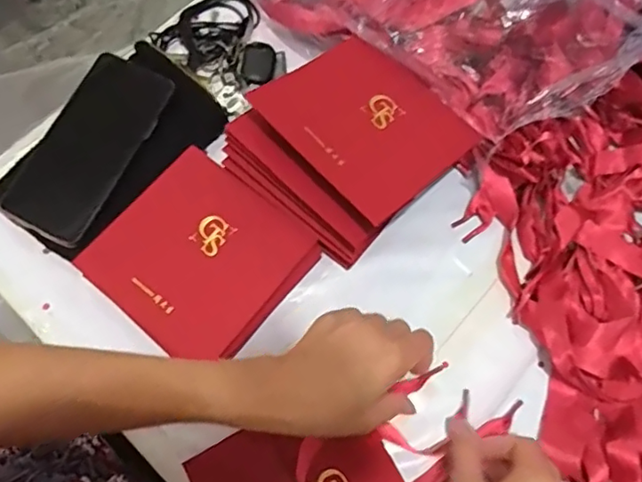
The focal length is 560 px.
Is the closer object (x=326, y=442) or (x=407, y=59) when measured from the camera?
(x=326, y=442)

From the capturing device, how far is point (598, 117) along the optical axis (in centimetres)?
50.1

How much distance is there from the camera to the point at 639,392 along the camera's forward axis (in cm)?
42.4

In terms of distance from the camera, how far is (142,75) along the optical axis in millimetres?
487

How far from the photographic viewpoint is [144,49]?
0.502 meters

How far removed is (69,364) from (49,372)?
1.2cm

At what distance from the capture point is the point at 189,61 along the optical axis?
0.526 metres

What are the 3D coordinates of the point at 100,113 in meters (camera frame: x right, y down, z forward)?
(-0.191, -0.111, 0.486)

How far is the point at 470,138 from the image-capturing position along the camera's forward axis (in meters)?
0.448

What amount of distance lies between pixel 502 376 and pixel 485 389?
18 millimetres

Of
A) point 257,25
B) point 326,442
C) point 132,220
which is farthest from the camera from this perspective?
point 257,25

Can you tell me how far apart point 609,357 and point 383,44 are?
11.72 inches

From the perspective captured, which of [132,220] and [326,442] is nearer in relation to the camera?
[326,442]

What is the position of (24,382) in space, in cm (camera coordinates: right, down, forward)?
(-17.0, 8.1, 32.1)

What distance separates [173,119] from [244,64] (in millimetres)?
90

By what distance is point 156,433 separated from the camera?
1.536ft

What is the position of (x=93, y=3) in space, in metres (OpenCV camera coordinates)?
(-0.617, -0.646, 1.521)

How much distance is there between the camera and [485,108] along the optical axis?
45.4 cm

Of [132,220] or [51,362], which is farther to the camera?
[132,220]

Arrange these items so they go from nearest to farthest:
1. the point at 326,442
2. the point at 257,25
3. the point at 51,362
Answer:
the point at 51,362
the point at 326,442
the point at 257,25

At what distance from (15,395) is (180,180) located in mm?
208

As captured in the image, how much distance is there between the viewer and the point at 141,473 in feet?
1.667

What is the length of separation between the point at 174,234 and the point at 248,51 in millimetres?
194
